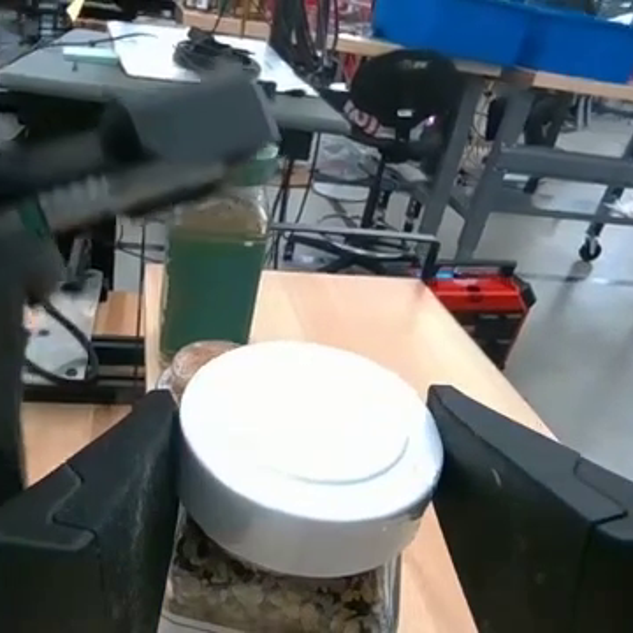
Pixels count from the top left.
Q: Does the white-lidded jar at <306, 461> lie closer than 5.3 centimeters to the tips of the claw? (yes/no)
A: Yes
